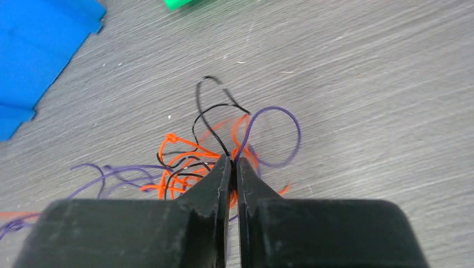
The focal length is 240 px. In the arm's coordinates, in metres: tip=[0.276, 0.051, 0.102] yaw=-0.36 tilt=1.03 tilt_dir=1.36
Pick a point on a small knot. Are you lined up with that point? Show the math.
Small knot: pixel (173, 139)
Going straight down, the gripper lands at: (256, 163)
Error right in the picture ≈ -0.087 m
Error up in the picture ≈ 0.025 m
Picture right, in the arm's axes = (cos(yaw), sin(yaw)) = (cos(-0.36), sin(-0.36)) = (0.936, -0.352)
Picture up, in the arm's axes = (-sin(yaw), cos(yaw)) = (0.352, 0.936)
Move = error right · picture right + error up · picture up = -0.087 · (0.936, -0.352) + 0.025 · (0.352, 0.936) = (-0.073, 0.054) m
New position = tip + move = (0.276, 0.051) + (-0.073, 0.054) = (0.203, 0.105) m
Distance to move = √((-0.073)² + 0.054²) = 0.091 m
Lined up (within 0.02 m)? 0.091 ≥ 0.02, so no
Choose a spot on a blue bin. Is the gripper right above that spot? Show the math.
Blue bin: pixel (46, 26)
Going straight down, the gripper lands at: (256, 163)
Error right in the picture ≈ -0.209 m
Error up in the picture ≈ 0.138 m
Picture right, in the arm's axes = (cos(yaw), sin(yaw)) = (cos(-0.36), sin(-0.36)) = (0.936, -0.352)
Picture up, in the arm's axes = (-sin(yaw), cos(yaw)) = (0.352, 0.936)
Move = error right · picture right + error up · picture up = -0.209 · (0.936, -0.352) + 0.138 · (0.352, 0.936) = (-0.147, 0.203) m
New position = tip + move = (0.276, 0.051) + (-0.147, 0.203) = (0.129, 0.254) m
Distance to move = √((-0.147)² + 0.203²) = 0.251 m
Lined up (within 0.02 m)? 0.251 ≥ 0.02, so no
